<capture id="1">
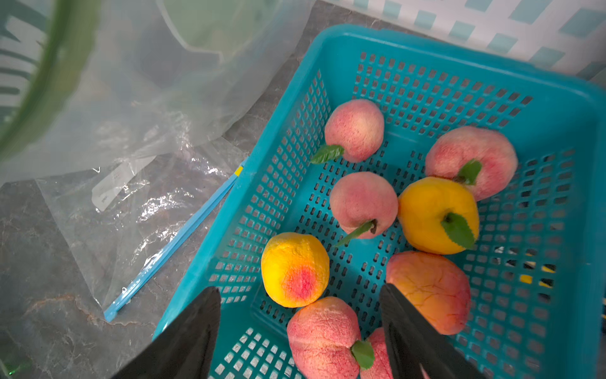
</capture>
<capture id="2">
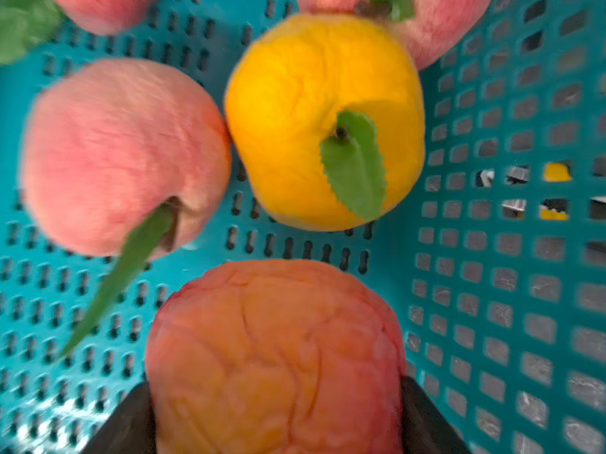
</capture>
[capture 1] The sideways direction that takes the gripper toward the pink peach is right.
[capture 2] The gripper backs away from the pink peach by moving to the right.
